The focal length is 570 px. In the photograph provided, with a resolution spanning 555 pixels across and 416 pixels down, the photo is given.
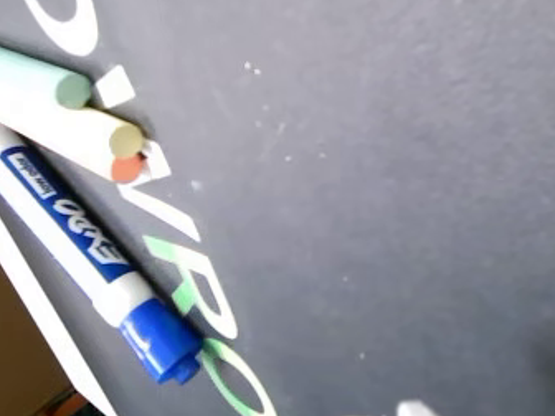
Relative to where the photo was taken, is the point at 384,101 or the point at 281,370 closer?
the point at 384,101

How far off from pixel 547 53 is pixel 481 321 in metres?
0.05

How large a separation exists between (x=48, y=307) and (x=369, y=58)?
33.5cm

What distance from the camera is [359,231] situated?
0.11 meters

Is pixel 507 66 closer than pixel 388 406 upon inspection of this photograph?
Yes

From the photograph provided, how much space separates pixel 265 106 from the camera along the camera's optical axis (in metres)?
0.11

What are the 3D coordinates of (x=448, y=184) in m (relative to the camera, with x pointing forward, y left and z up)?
(0.084, -0.026, 0.003)

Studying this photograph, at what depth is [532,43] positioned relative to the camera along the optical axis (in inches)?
2.45

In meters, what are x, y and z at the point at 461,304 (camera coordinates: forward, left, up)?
(0.096, -0.031, -0.017)

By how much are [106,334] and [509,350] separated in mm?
242

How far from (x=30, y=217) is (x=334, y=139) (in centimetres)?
15.1

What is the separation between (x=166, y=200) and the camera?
0.17 meters

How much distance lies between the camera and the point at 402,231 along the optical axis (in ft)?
0.32

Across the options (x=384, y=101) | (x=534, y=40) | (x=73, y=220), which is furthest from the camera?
(x=73, y=220)

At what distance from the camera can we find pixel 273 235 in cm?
13.1

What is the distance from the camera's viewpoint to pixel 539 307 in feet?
0.27

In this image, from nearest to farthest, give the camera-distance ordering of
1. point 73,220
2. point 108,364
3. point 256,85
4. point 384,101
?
1. point 384,101
2. point 256,85
3. point 73,220
4. point 108,364

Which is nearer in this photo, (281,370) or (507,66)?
(507,66)

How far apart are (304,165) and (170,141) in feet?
0.15

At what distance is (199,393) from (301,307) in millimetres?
119

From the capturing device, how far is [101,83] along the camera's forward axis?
15.6 cm

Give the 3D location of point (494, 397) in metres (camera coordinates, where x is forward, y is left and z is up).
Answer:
(0.102, -0.039, -0.034)

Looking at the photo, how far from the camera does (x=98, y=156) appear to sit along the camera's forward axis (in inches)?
6.28
